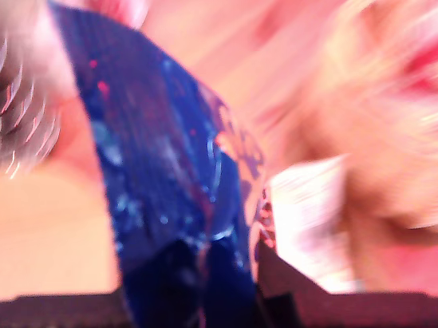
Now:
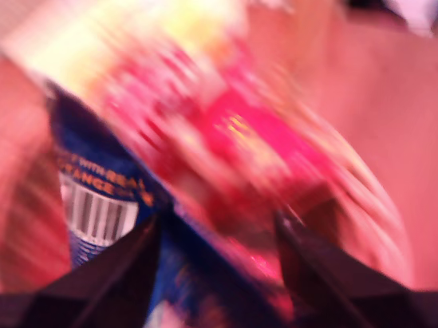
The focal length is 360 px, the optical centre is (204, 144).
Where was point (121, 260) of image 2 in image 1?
on the gripper
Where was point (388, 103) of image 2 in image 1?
out of view
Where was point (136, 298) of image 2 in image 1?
on the gripper
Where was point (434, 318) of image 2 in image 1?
on the gripper
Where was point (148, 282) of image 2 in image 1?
on the gripper
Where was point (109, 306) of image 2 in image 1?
on the gripper
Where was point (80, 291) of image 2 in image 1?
on the gripper
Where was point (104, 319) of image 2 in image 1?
on the gripper
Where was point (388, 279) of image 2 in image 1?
on the gripper
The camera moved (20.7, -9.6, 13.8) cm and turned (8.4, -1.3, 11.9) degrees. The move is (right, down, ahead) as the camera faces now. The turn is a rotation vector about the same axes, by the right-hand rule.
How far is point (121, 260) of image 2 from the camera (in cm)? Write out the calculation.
Match in image 1: it moves with the camera, so can't triangulate
Depth by eye ≈ 9.6 cm
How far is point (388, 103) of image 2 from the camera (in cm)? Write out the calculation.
Match in image 1: out of view, so can't triangulate
Depth by eye ≈ 33.8 cm
